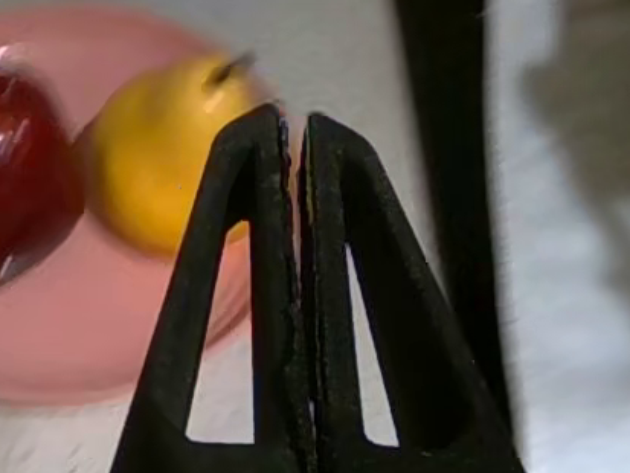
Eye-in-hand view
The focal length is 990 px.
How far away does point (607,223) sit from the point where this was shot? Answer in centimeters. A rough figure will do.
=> It's 46cm away.
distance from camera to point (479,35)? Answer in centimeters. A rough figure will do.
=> Its depth is about 52cm.
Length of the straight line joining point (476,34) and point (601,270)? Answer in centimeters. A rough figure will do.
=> About 15cm.
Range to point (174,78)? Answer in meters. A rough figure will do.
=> Depth: 0.36m.
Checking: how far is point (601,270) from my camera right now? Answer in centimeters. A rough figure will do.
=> Close to 44cm.
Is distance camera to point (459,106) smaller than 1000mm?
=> Yep.
